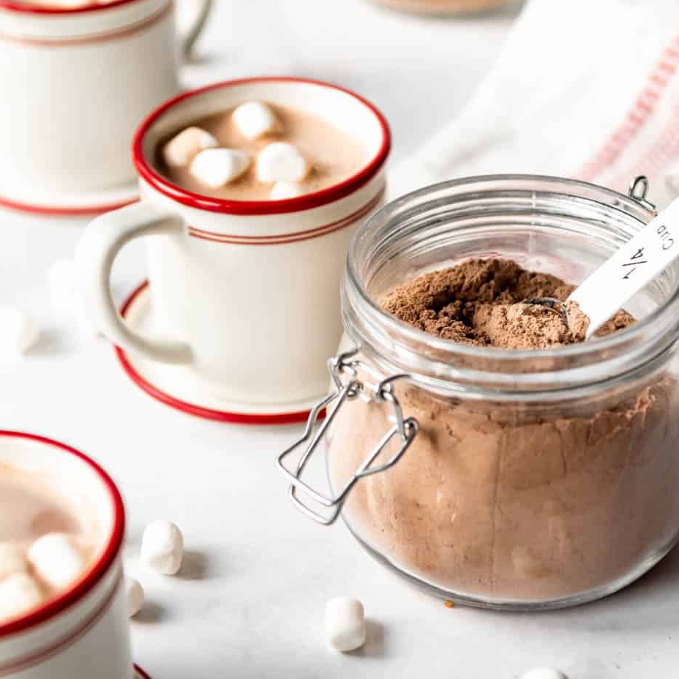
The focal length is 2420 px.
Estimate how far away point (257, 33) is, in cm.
98.0
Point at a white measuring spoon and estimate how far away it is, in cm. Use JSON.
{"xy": [664, 239], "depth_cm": 65.3}
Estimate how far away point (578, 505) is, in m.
0.638
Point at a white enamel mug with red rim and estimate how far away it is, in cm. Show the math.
Position in the image: (238, 260)
Edge pixels: (186, 410), (304, 81)
Span in pixels = √((304 - 186)² + (410 - 81)²) = 350 px
Actual span ≈ 10.5 cm
Distance = focal length × actual span / span in pixels = 2420 × 10.5 / 350 = 72.6 cm
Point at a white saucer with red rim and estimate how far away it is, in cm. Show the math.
Position in the image: (187, 381)
Edge pixels: (121, 312), (303, 421)
Span in pixels = √((303 - 121)² + (421 - 312)²) = 212 px
Actual span ≈ 6.5 cm
Distance = focal length × actual span / span in pixels = 2420 × 6.5 / 212 = 74.2 cm
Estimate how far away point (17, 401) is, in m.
0.754
